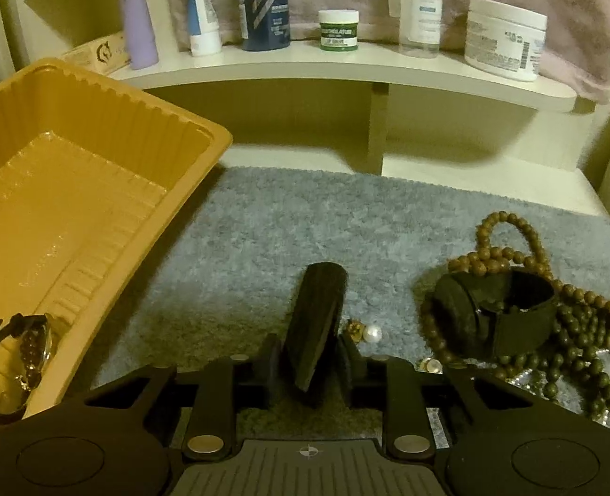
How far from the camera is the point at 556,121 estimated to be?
0.269 m

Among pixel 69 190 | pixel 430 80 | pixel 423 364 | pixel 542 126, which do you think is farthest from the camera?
pixel 542 126

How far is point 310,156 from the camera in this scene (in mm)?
311

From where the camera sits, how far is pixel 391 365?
90mm

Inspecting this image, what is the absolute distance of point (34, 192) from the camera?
217mm

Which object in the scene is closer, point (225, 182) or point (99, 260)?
point (99, 260)

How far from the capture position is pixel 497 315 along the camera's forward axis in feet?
0.430

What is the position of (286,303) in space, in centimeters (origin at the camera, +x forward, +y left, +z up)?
(18.9, 1.0, -3.0)

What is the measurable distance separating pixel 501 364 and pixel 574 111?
278 millimetres

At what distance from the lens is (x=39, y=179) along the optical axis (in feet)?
0.737

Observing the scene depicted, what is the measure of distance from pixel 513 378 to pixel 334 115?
0.277 m

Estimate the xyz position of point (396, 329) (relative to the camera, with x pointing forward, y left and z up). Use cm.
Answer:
(17.3, -4.7, -4.1)

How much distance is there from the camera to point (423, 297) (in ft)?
0.612

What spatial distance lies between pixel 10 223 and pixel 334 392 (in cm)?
25.0

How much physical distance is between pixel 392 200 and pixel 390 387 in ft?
0.619

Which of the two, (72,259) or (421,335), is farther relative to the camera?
(72,259)

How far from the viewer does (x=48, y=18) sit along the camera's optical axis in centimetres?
23.0

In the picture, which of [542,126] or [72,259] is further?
[542,126]

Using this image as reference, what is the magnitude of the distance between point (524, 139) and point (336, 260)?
0.247 m

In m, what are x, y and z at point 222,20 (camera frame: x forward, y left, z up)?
(0.258, 0.072, 0.200)

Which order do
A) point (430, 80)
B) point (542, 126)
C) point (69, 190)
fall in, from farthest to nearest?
point (542, 126), point (69, 190), point (430, 80)

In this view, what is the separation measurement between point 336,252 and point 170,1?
0.932ft

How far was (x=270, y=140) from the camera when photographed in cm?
33.8
